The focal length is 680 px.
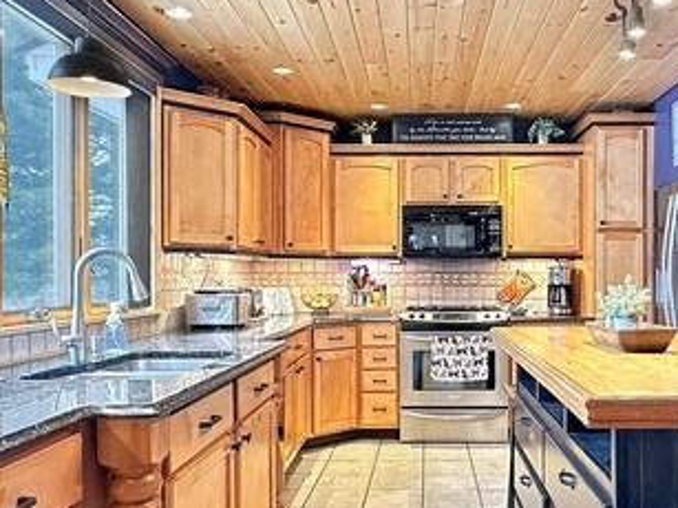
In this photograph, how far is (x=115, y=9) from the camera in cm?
343

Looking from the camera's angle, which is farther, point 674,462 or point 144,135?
point 144,135

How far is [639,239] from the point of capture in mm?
4969

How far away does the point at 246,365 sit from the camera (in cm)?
239

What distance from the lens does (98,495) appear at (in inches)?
63.2

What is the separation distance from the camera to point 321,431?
4.83 metres

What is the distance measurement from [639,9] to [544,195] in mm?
2942

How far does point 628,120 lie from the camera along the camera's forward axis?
4977 millimetres

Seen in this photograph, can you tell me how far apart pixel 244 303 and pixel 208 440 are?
2139 mm

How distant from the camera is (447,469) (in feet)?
13.8

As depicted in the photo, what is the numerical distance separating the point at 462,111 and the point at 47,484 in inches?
181

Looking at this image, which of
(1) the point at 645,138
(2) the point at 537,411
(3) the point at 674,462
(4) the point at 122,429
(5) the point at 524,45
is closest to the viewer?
(3) the point at 674,462

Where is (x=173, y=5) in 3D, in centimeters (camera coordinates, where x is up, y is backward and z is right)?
(115, -342, -75)

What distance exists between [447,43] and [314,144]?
177 centimetres

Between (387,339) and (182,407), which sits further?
(387,339)

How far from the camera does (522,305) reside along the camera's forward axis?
17.7 feet

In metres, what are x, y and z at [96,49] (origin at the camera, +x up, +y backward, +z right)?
(0.66, -2.43, -0.78)

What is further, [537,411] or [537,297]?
[537,297]

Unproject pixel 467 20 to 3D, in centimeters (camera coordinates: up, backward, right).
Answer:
(116, -345, 66)

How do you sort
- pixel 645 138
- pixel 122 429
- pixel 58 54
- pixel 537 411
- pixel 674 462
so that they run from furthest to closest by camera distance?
pixel 645 138 > pixel 58 54 > pixel 537 411 > pixel 122 429 > pixel 674 462

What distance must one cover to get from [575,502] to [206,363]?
1.46 meters

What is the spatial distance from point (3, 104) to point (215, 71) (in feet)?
6.41

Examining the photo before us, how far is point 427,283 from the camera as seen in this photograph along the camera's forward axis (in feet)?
18.4
